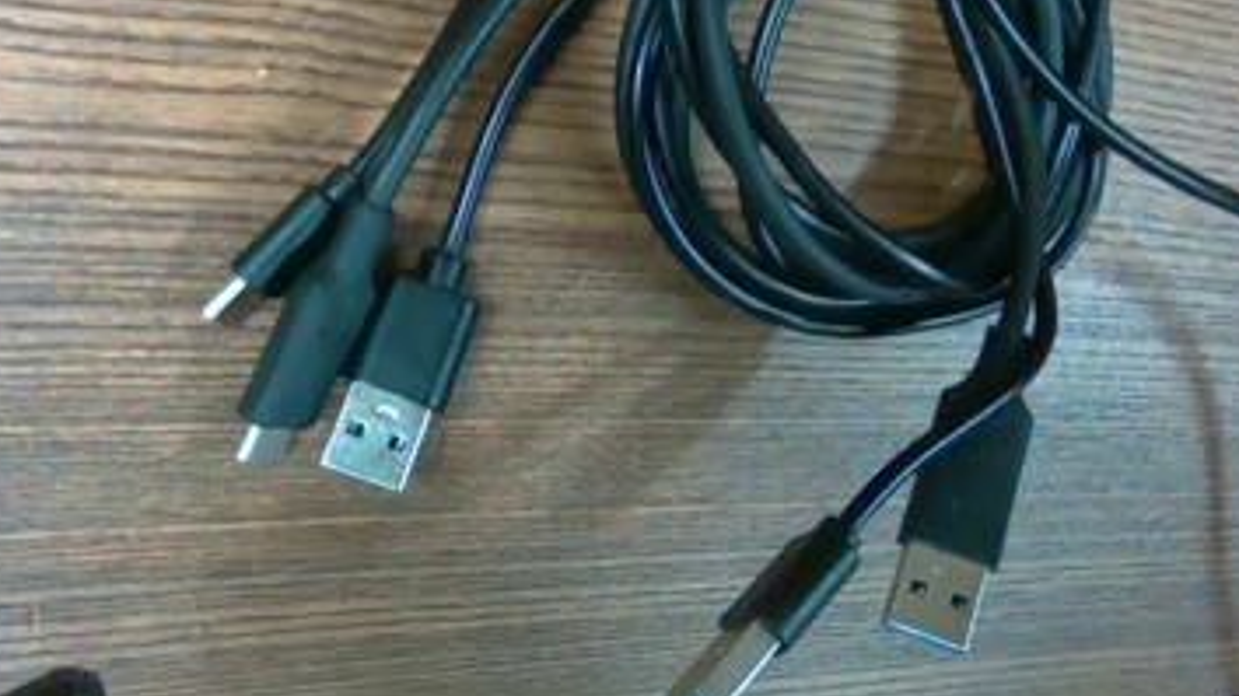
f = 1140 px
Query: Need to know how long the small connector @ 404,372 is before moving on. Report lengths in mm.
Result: About 34 millimetres.
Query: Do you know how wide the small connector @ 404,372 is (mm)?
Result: It's about 13 millimetres across.
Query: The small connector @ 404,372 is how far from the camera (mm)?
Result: 159 millimetres, roughly.
